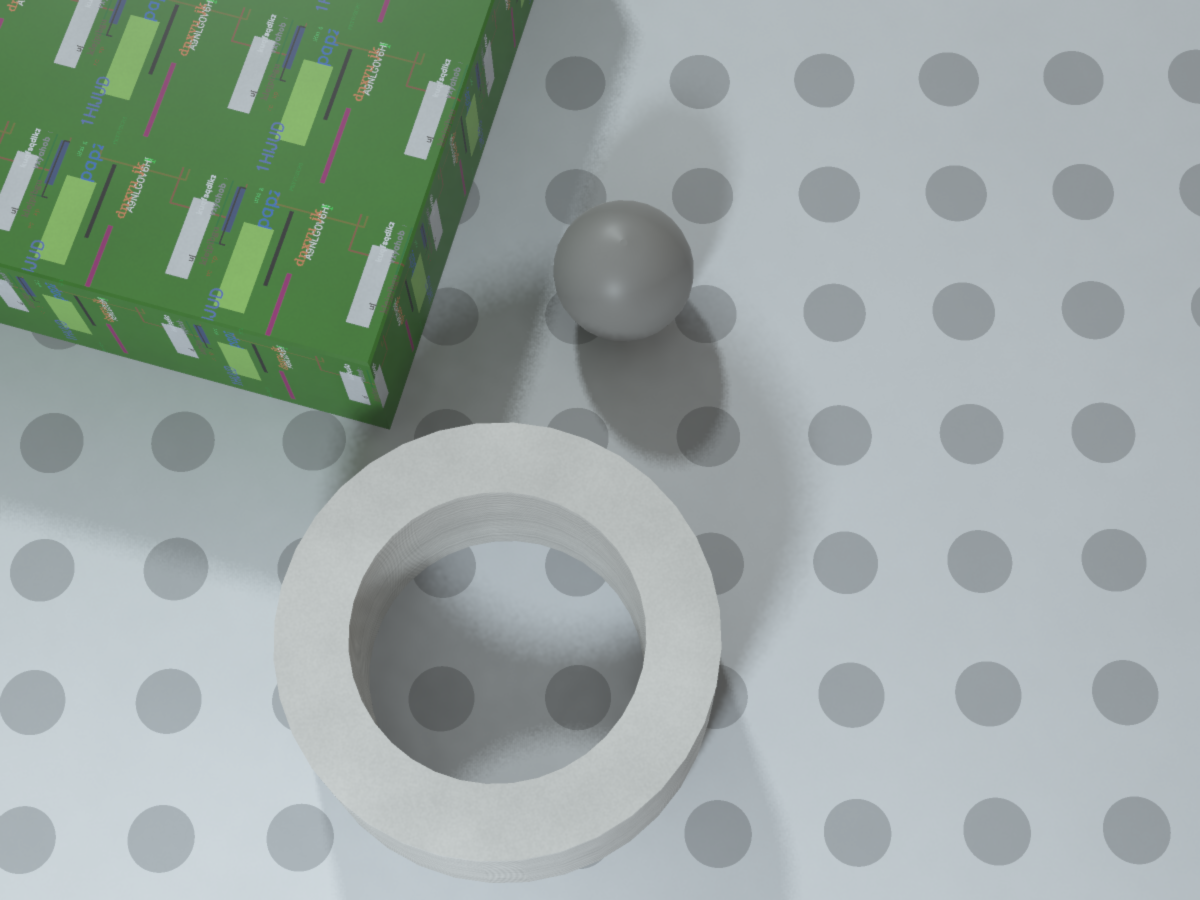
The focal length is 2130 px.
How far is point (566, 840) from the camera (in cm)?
52.6
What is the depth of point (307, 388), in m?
0.59
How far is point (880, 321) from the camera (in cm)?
61.9
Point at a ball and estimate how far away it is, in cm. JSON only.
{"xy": [623, 270], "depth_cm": 58.3}
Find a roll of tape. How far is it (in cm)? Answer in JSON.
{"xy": [446, 517], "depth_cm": 56.5}
